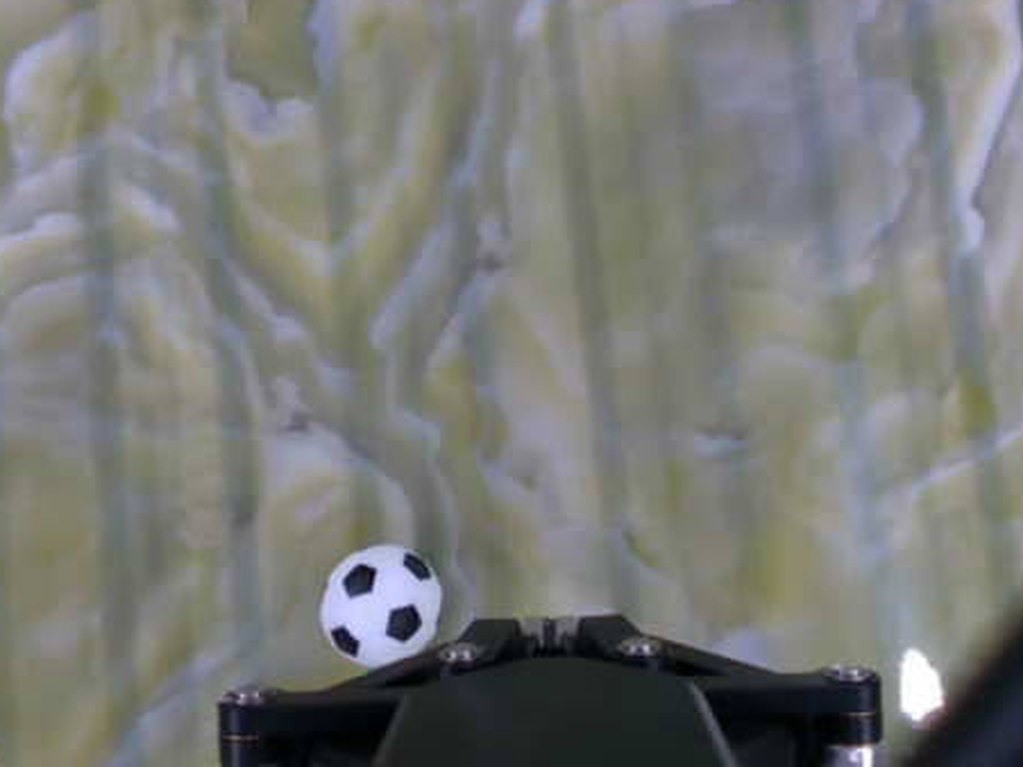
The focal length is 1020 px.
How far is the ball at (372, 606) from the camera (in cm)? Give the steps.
Physical size ≈ 3.5 cm
Endpoints: (322, 624), (438, 585)
Size in pixels = √((438 − 322)² + (624 − 585)²) = 122 px
Depth = focal length × physical size / size in pixels = 1020 × 3.5 / 122 = 29.3 cm
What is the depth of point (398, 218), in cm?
34.0
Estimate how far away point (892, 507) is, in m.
0.328
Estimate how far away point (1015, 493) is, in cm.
32.9
